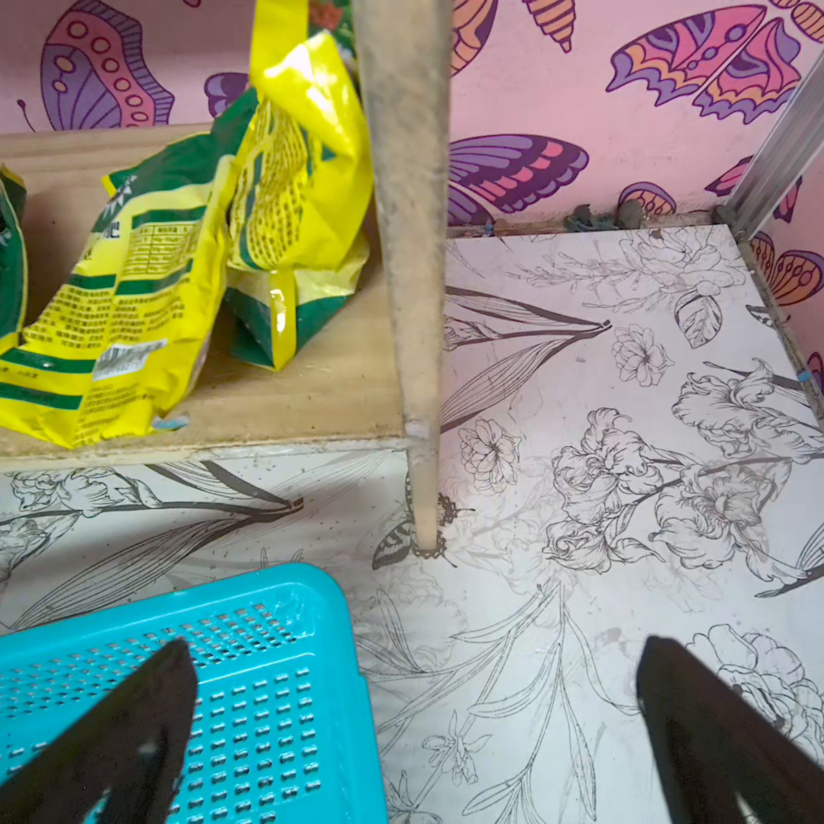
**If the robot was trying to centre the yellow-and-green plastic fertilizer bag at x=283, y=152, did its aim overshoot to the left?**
no

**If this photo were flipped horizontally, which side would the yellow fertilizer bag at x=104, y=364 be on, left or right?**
right

